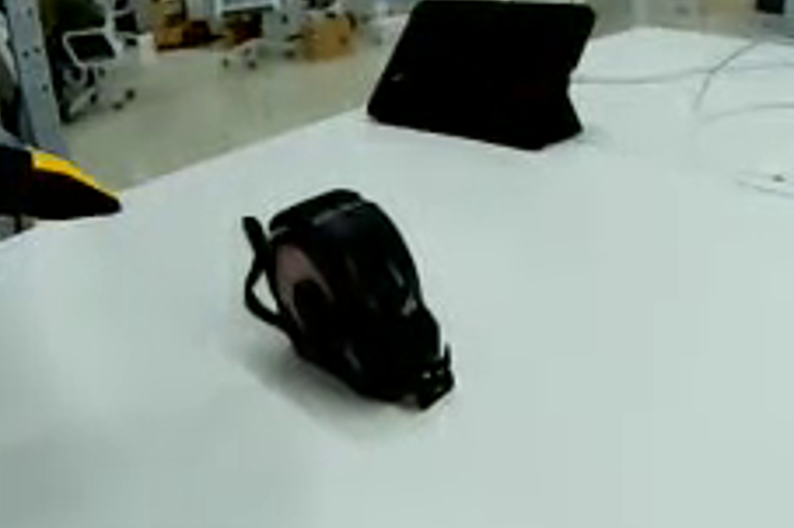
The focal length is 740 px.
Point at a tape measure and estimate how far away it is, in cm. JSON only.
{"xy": [351, 288], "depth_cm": 32.6}
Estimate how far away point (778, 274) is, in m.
0.413
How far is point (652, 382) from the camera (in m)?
0.333
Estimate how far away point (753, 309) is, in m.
0.381
